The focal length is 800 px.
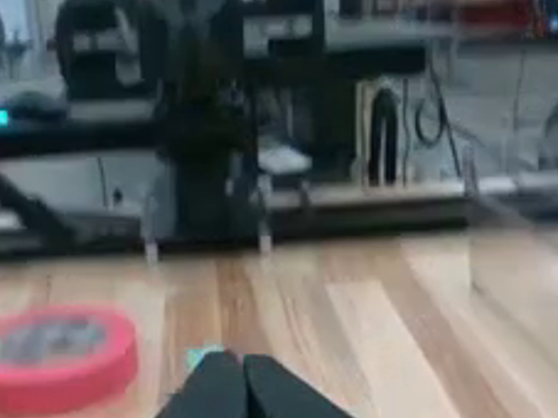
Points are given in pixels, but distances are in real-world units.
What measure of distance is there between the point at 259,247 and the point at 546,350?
0.987 feet

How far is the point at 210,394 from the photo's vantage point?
8.8cm

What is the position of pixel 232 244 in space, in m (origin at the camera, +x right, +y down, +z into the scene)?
(-0.047, 0.035, 0.774)

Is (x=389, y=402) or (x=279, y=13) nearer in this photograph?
(x=389, y=402)

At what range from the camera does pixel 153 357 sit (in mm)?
546

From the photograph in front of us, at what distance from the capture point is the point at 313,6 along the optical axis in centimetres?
60.8

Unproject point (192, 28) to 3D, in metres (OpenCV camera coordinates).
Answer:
(-0.060, -0.123, 0.548)

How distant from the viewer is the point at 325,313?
614mm

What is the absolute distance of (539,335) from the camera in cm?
55.9

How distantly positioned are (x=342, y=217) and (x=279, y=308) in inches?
7.89

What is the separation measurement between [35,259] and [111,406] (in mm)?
309

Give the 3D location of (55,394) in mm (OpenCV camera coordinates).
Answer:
(-138, 114, 473)

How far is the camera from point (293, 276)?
692 mm

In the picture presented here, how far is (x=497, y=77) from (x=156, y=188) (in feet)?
14.742

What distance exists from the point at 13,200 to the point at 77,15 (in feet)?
0.713

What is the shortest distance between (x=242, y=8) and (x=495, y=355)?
0.296 m

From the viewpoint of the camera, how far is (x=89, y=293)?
0.668 meters

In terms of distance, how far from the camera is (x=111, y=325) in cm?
54.9

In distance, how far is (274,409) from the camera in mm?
86
